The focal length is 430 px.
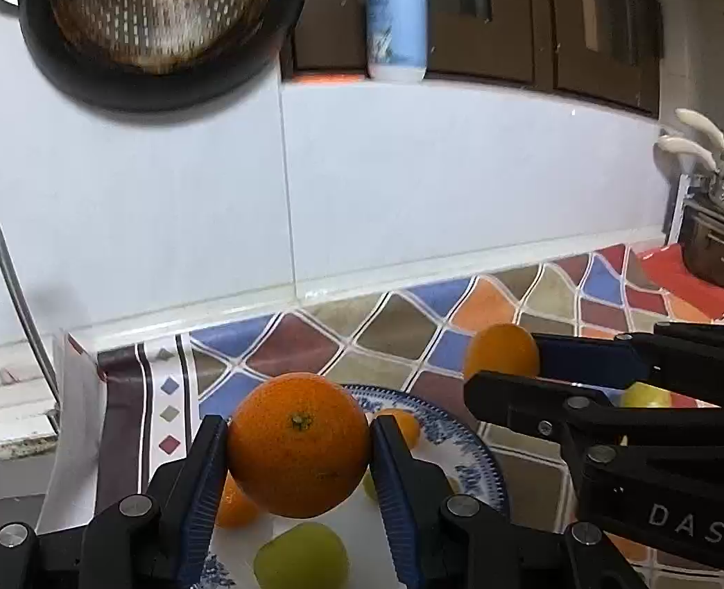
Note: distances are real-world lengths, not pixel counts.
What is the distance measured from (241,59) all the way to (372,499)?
0.328 meters

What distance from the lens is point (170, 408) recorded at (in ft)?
1.076

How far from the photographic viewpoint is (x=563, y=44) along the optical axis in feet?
1.641

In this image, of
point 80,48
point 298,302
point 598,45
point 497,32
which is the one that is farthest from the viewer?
point 598,45

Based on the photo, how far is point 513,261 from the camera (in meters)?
0.505

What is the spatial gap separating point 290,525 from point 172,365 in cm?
19.5

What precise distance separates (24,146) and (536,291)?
554mm

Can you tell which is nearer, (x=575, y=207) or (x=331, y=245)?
(x=331, y=245)

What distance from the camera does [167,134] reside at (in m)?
0.303

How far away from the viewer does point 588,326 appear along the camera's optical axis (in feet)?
1.506

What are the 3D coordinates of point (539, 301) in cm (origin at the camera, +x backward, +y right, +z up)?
(-49.5, 22.0, -0.6)

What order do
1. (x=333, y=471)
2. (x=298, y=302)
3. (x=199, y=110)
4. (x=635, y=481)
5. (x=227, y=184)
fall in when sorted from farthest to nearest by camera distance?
(x=298, y=302), (x=227, y=184), (x=199, y=110), (x=333, y=471), (x=635, y=481)

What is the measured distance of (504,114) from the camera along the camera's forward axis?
0.430 meters

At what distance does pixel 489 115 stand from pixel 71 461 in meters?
0.500

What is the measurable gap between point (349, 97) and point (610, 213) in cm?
46.6

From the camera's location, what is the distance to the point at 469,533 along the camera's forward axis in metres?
0.068

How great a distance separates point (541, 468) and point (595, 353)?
0.171 m

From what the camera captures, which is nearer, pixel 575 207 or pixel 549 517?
pixel 549 517

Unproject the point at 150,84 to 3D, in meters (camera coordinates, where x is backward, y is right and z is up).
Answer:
(-0.257, -0.148, 0.157)

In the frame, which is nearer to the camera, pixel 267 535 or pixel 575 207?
pixel 267 535

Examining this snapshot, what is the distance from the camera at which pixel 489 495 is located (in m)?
0.246

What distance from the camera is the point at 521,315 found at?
1.575 feet

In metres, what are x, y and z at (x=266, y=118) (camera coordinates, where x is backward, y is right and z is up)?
(-0.333, -0.076, 0.150)
